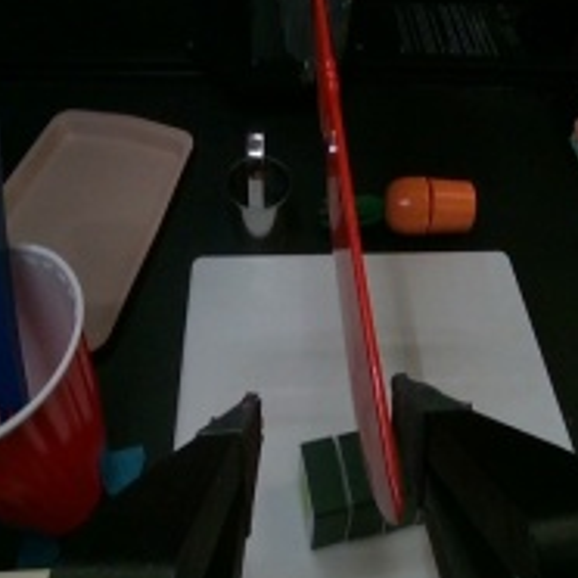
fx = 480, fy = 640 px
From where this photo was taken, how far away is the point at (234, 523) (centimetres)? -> Its depth is about 11.4cm.
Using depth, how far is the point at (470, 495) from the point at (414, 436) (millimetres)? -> It comes to 32mm.
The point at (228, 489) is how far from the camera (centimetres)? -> I'd estimate 10.3cm.
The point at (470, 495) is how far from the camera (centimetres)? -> 9.0cm or so.
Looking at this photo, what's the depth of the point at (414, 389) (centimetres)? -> Its depth is about 12.7cm.
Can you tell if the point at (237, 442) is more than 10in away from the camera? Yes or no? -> no
